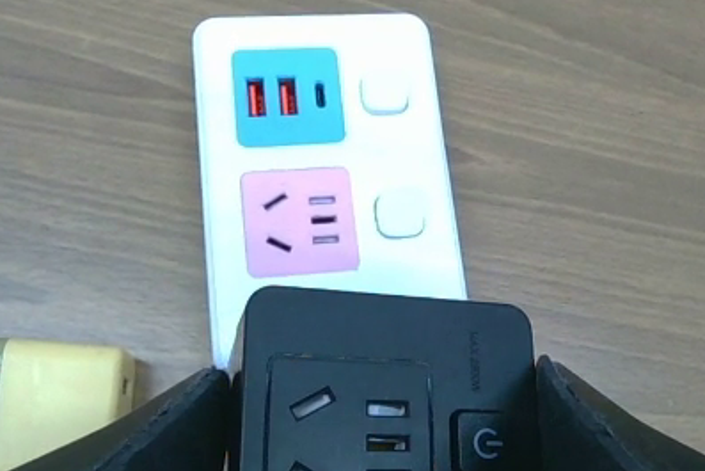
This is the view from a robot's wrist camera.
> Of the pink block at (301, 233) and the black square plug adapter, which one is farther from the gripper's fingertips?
The pink block
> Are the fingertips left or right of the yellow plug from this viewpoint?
Right
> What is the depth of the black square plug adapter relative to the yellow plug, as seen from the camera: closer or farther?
Closer
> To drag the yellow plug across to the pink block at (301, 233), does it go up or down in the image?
Up
